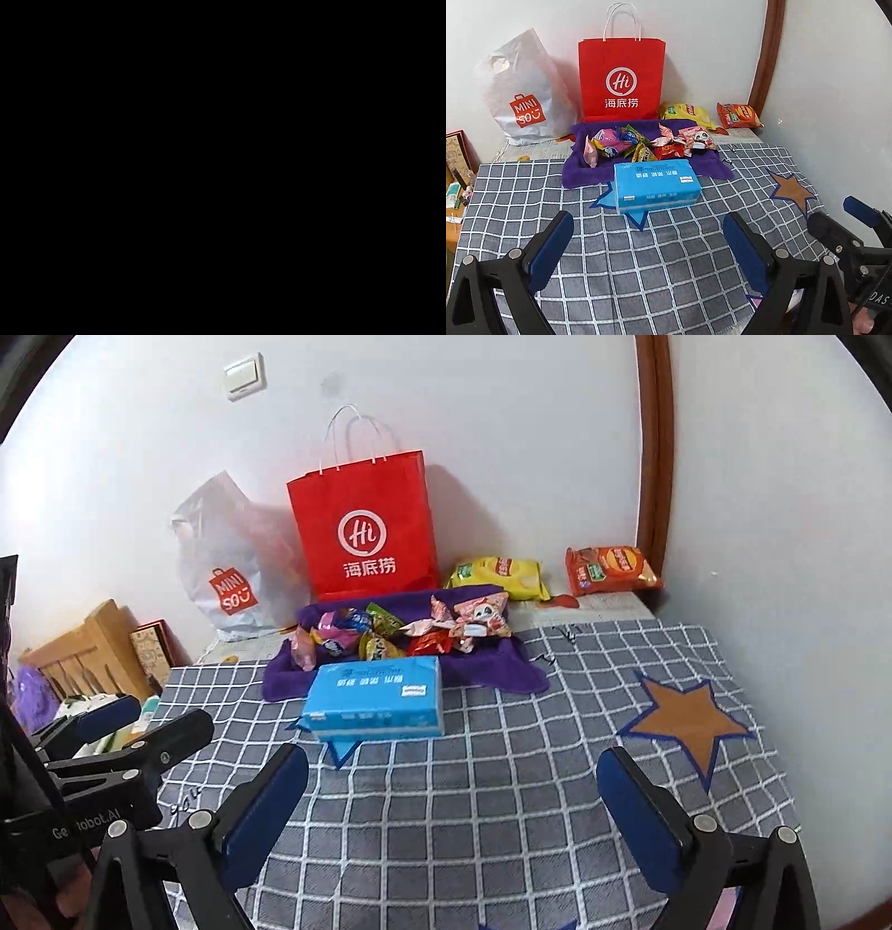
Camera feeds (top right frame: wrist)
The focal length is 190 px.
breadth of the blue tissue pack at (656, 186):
3.7 inches.
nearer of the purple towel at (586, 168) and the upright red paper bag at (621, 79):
The purple towel.
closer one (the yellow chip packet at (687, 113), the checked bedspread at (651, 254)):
The checked bedspread.
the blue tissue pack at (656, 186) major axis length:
6.1 inches.
